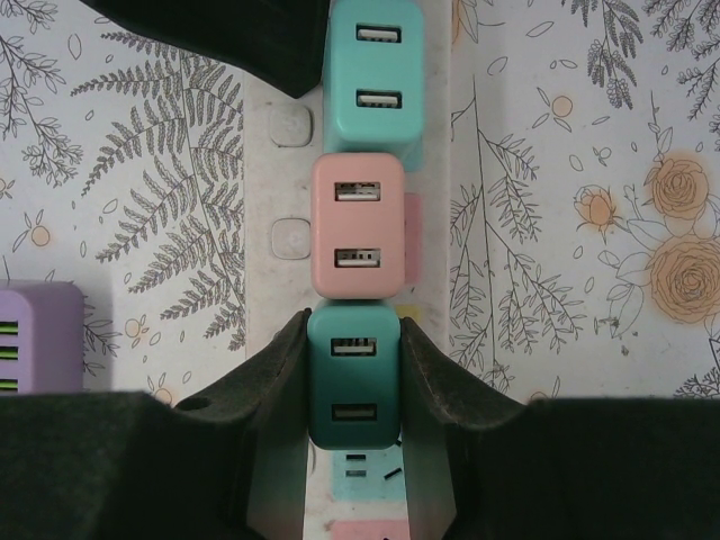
The pink plug at [358, 225] is at a depth of 11.9 cm.
Seen from the camera, the dark teal plug at [353, 383] lies at a depth of 12.0 cm.
The camera is separated from the light teal plug at [374, 68] by 11.7 cm.
A straight line from the light teal plug at [374, 68] to the dark teal plug at [353, 383] would be 8.5 cm long.
The direct distance between the pink plug at [358, 225] and pixel [254, 154] works out to 6.6 cm.
The estimated depth of pixel [201, 32] from the camera is 11.8 cm.
In this photo, of pixel [559, 183] and pixel [411, 330], the one closer to the camera is pixel [411, 330].
